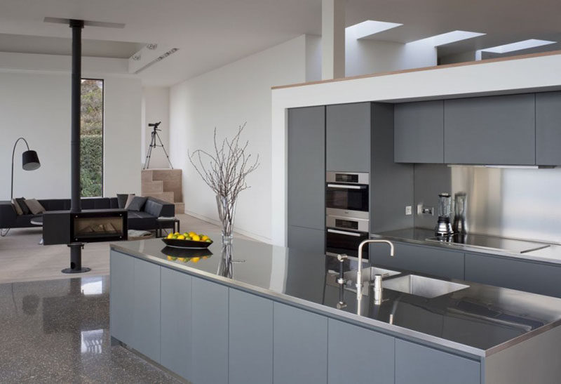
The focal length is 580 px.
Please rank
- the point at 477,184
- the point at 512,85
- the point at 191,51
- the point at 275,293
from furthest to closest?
the point at 191,51, the point at 477,184, the point at 512,85, the point at 275,293

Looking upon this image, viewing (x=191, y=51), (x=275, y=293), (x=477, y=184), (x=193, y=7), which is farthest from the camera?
(x=191, y=51)

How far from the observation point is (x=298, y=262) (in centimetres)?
381

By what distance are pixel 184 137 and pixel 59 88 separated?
3.39m

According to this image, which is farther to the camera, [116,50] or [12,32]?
[116,50]

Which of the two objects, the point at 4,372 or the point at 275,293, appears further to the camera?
the point at 4,372

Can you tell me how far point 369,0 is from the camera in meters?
6.32

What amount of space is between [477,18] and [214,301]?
547cm

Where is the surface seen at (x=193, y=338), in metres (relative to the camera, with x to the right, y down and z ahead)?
(-0.57, 0.96, 3.79)

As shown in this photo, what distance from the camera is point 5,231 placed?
11305 millimetres

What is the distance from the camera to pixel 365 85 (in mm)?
5203

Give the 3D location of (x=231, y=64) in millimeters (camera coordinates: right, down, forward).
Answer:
(-946, -2462, 11234)

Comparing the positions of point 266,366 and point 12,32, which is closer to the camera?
point 266,366

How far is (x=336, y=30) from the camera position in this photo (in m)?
6.01

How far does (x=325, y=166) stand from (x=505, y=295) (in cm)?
301

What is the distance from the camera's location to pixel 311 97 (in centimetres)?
580

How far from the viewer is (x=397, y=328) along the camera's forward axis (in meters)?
2.45

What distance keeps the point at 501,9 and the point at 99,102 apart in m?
8.71

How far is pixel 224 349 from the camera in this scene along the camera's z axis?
3.52 m

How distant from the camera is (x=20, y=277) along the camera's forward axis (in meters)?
7.45

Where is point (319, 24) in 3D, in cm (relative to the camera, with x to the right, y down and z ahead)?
(51, -219, 761)

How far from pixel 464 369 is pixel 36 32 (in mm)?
8243

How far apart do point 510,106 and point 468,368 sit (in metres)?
2.78
